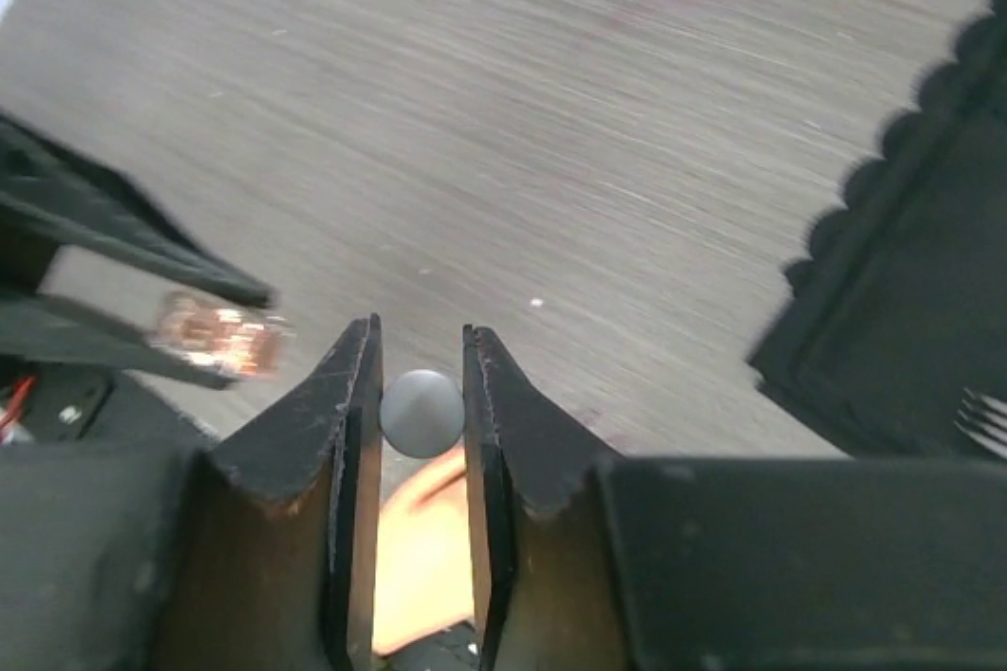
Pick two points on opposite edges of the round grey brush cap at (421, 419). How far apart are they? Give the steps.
Physical size ~ 1.4 cm
Endpoints: (421, 370), (421, 457)
Apparent size = 457 - 370 = 87 px
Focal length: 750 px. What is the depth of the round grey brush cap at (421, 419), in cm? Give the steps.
Depth = focal length * physical size / apparent size = 750 * 1.4 / 87 = 12.1 cm
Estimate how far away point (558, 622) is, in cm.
4.9
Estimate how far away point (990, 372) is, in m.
0.394
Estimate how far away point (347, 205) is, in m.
0.532
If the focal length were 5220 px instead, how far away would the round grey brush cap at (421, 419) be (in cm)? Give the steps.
Depth = focal length * physical size / apparent size = 5220 * 1.4 / 87 = 84.0 cm
